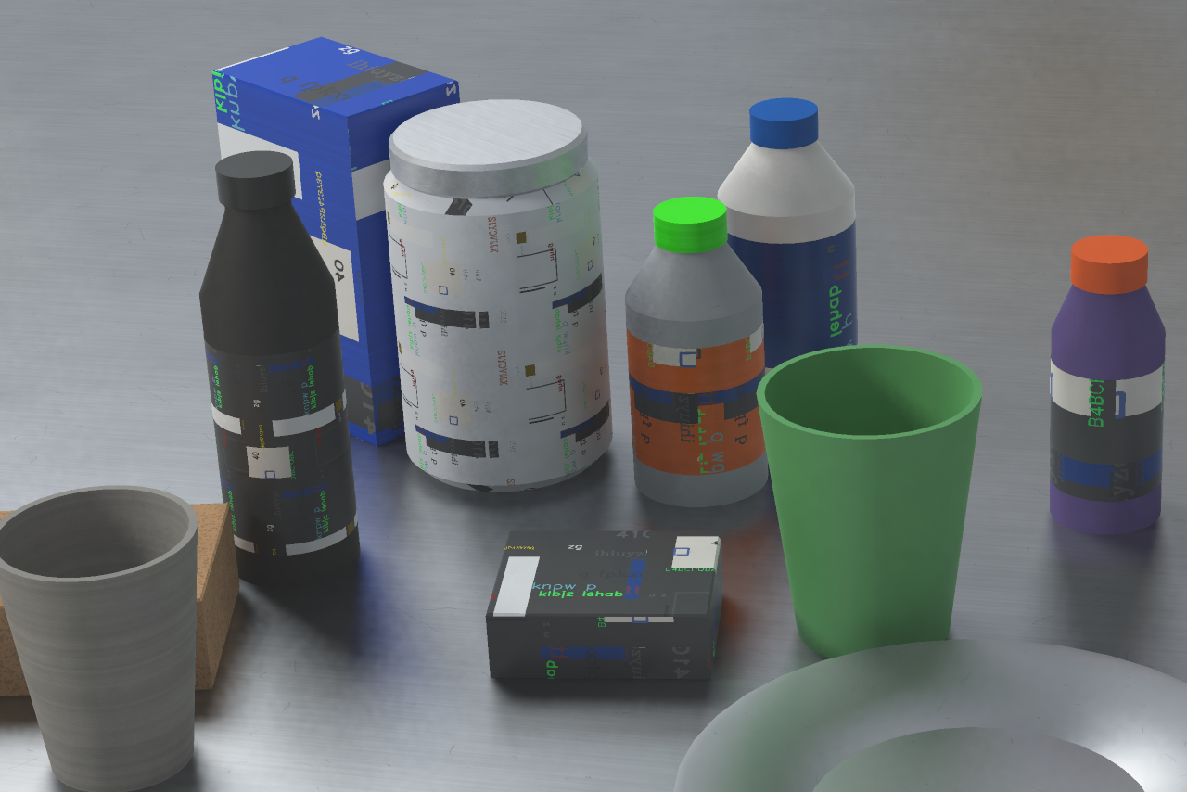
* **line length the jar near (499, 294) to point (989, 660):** 0.27 m
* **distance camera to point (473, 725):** 1.14 m
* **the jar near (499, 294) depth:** 1.27 m
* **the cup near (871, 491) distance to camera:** 1.13 m
